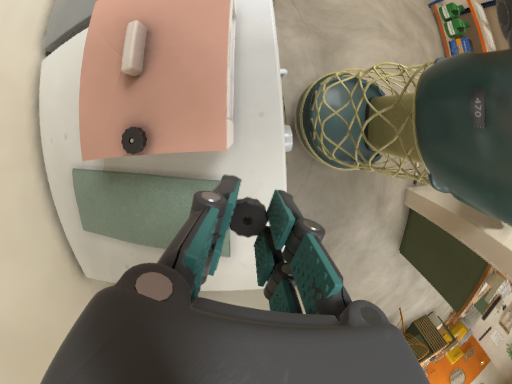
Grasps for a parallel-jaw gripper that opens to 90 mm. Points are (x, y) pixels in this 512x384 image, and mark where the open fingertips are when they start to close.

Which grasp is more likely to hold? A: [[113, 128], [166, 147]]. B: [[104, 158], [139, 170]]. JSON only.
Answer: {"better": "A", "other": "misses"}

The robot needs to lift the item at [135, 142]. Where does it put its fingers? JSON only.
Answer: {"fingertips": [[135, 116], [139, 162]]}

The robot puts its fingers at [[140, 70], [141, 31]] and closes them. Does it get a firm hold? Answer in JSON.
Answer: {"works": false, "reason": "too_narrow"}

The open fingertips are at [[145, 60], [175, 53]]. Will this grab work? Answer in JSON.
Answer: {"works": false, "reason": "finger_hits_object"}

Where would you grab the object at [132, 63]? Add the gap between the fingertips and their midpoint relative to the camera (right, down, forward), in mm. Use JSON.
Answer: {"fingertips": [[117, 58], [161, 46]], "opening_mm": 56, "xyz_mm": [-123, -147, 141]}

